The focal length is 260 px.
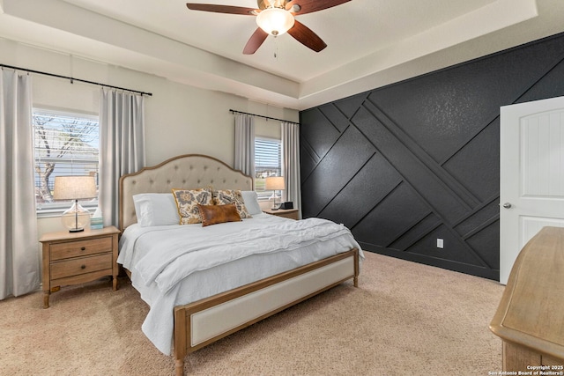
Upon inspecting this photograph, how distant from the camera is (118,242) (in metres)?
3.02

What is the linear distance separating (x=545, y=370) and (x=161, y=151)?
13.2 feet

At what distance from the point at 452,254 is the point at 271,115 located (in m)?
3.76

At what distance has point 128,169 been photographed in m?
3.37

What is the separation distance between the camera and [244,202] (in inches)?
152

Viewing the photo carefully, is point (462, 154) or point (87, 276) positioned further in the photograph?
point (462, 154)

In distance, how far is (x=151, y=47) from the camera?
3.06 m

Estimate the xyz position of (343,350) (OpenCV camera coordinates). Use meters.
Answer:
(0.44, 1.17, 1.87)

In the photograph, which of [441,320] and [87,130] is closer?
[441,320]

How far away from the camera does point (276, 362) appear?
1744 millimetres

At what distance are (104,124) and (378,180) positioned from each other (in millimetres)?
3994

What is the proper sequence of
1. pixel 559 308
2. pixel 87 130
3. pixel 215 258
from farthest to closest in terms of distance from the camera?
pixel 87 130
pixel 215 258
pixel 559 308

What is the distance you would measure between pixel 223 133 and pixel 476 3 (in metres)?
3.55

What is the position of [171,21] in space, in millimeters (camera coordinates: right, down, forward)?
(-1228, -1849, 2875)

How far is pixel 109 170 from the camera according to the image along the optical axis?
126 inches

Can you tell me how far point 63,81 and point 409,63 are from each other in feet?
13.9

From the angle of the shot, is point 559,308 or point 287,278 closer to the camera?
point 559,308

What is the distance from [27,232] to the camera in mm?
2746

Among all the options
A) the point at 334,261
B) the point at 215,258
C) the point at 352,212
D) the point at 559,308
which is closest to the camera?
the point at 559,308

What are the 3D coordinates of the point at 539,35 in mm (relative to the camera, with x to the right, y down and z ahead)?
(2725, -1612, 2738)

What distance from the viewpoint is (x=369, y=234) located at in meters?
4.43

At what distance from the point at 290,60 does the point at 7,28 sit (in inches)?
121

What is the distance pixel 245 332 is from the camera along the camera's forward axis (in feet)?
6.86
